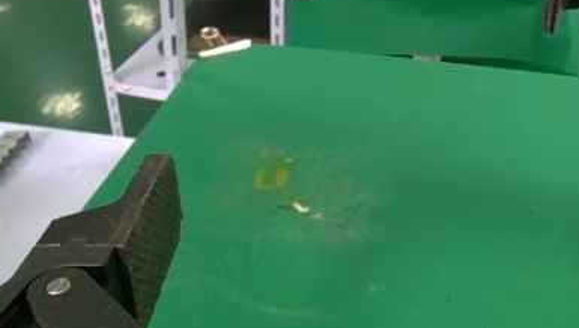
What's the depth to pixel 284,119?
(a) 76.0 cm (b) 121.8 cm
a
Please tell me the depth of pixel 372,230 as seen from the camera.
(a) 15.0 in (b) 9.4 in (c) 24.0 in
c
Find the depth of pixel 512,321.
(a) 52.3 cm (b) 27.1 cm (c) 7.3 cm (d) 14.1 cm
a
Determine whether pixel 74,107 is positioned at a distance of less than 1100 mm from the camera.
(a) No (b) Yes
a
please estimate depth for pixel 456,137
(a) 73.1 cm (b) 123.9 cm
a
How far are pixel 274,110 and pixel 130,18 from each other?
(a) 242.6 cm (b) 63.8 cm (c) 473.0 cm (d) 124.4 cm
a
